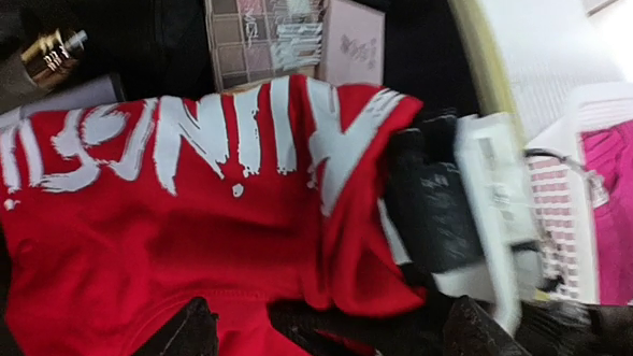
If the image is turned a quarter turn counterclockwise, does the eyeshadow palette end up lower or higher than the gold-capped bottle at <48, 55>? Format: JSON -> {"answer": "higher"}
If the gripper needs to reach the gold-capped bottle at <48, 55>, does it go left or right from the camera's viewpoint? Format: JSON -> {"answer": "left"}
